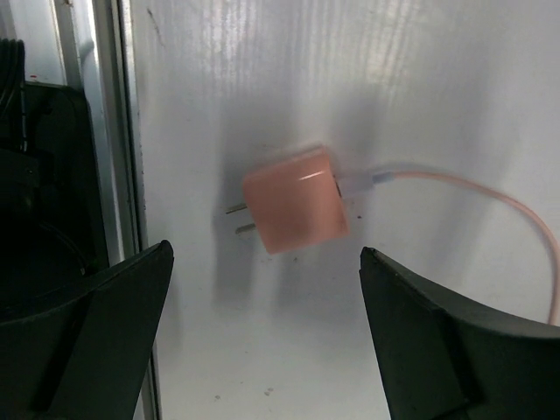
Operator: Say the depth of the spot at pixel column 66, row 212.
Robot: roughly 18.8 centimetres
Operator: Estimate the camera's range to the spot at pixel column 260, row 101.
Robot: roughly 16.4 centimetres
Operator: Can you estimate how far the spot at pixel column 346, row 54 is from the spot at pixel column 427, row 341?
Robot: roughly 12.4 centimetres
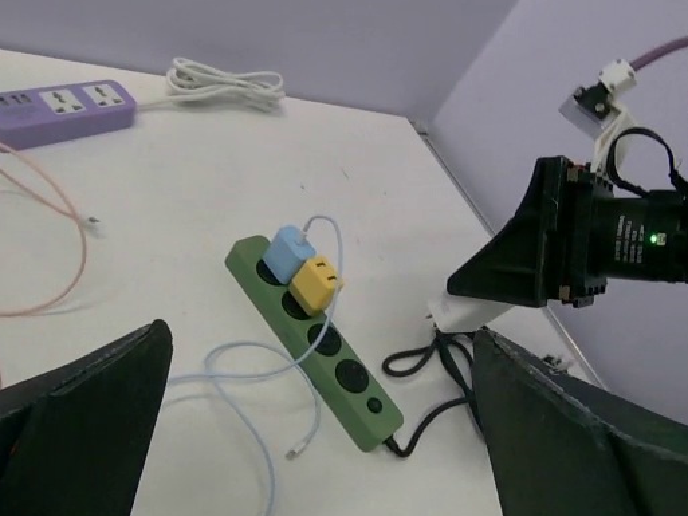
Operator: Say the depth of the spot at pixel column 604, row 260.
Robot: roughly 34.4 centimetres
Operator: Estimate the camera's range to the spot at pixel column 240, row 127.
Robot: roughly 72.9 centimetres
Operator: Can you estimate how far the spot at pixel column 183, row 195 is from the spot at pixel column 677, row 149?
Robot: roughly 66.1 centimetres
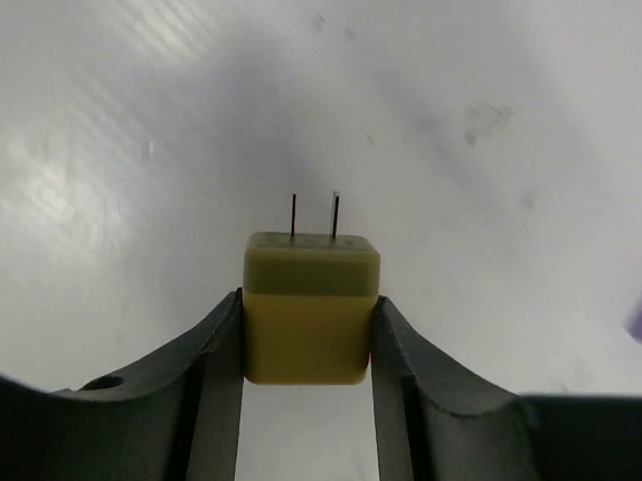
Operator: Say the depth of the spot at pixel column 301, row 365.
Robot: roughly 13.4 centimetres
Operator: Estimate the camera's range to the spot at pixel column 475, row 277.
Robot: roughly 23.3 centimetres
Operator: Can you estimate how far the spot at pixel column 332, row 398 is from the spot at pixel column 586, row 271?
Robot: roughly 16.6 centimetres
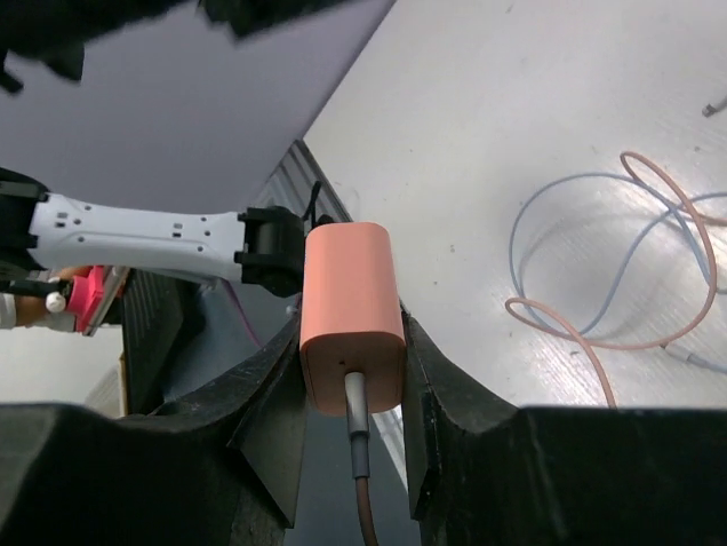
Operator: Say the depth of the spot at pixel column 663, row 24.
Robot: roughly 36.9 centimetres
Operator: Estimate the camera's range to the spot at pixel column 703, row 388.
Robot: roughly 29.3 centimetres
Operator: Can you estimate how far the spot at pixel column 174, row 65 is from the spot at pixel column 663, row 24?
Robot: roughly 57.5 centimetres
